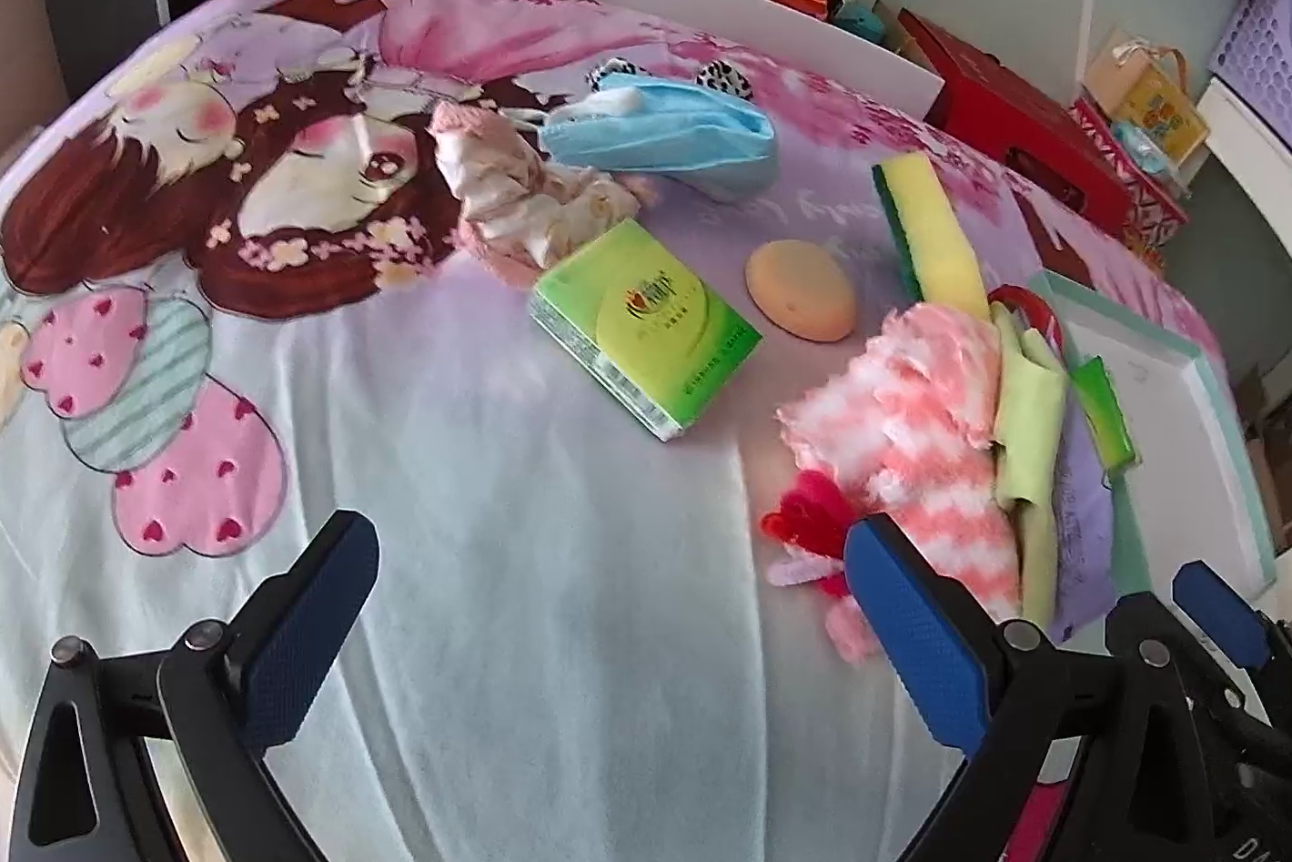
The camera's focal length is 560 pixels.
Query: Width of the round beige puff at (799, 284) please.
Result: About 0.051 metres.
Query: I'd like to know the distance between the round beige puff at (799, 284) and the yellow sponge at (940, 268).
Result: About 0.059 metres.
